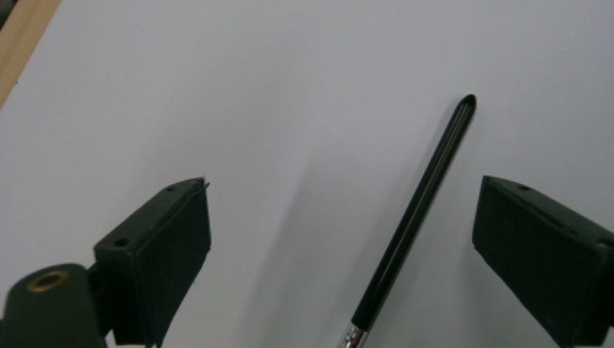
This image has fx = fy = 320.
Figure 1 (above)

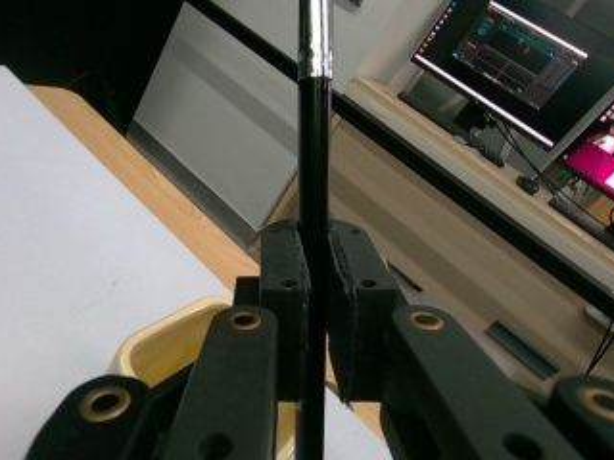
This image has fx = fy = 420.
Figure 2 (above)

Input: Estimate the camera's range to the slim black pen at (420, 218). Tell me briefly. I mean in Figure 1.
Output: I'd say 12.5 centimetres.
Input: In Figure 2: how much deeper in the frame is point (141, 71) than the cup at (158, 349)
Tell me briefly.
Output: Point (141, 71) is 113.8 centimetres farther back.
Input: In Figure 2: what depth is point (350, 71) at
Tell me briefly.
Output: Close to 130.0 centimetres.
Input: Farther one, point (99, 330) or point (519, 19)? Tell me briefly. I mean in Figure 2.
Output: I'd go with point (519, 19).
